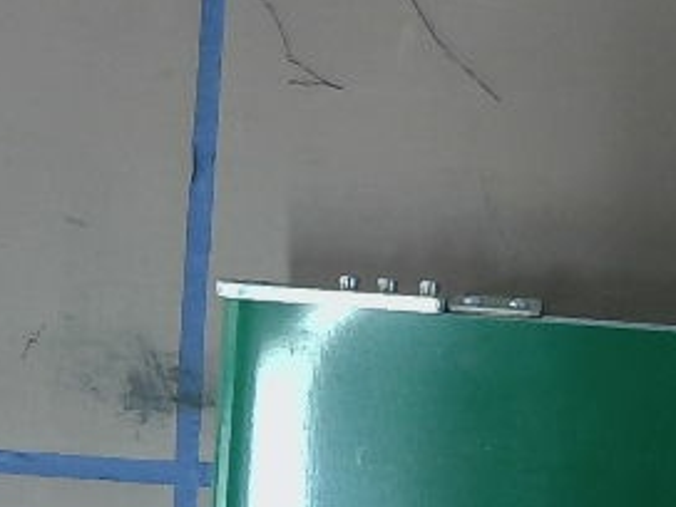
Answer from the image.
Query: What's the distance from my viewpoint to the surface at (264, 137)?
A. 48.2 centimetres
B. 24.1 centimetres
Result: A.
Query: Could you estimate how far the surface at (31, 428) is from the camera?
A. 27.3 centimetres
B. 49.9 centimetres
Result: B.
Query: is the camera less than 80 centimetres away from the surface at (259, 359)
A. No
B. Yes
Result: B.
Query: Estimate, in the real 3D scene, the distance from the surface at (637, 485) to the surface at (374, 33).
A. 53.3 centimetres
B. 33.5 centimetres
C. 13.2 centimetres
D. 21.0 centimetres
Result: D.
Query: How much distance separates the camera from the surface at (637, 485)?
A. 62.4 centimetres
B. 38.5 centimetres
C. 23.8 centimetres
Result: B.
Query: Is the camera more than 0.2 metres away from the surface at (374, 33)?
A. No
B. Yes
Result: B.
